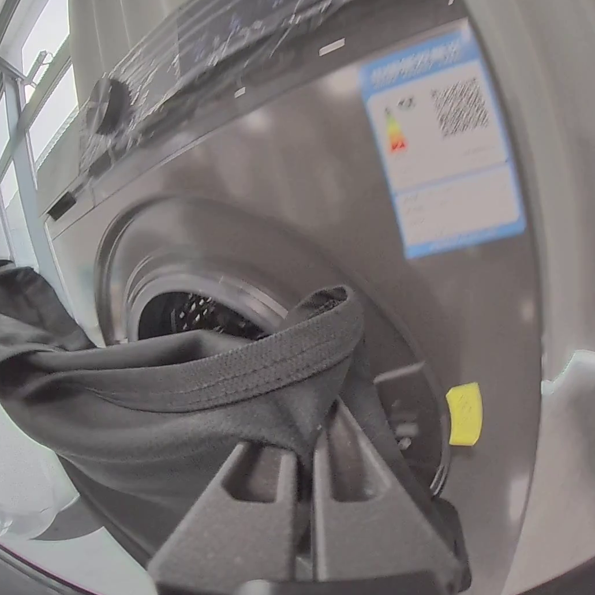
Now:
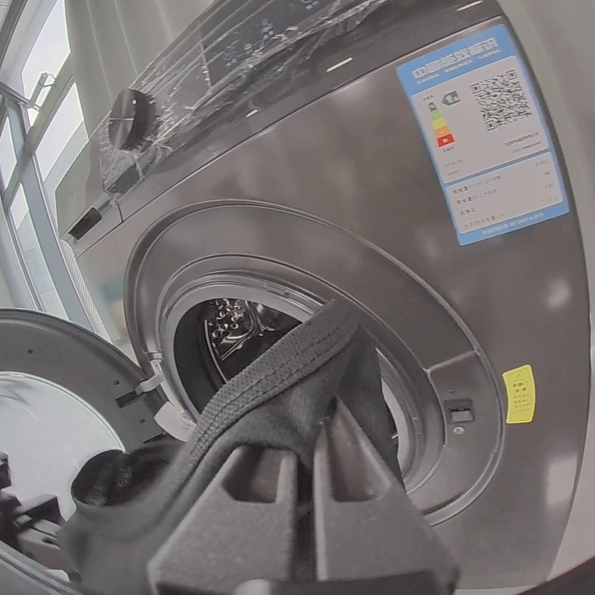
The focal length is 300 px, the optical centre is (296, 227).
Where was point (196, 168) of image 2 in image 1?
[162, 159]
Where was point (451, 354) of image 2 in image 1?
[396, 366]
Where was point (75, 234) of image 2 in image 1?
[52, 215]
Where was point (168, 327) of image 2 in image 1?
[133, 315]
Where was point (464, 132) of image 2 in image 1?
[418, 139]
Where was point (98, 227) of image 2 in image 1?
[73, 210]
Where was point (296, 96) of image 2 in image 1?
[256, 93]
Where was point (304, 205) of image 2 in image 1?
[258, 202]
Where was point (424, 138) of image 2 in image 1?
[377, 143]
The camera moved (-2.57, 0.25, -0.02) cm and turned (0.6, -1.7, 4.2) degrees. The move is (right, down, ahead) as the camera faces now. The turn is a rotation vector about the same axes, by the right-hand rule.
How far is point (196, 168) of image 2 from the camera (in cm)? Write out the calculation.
In image 1: (162, 159)
Lens distortion: too large to triangulate
Estimated depth ≈ 23.6 cm
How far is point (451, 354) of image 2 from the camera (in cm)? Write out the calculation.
In image 1: (396, 366)
Lens distortion: too large to triangulate
Estimated depth ≈ 18.5 cm
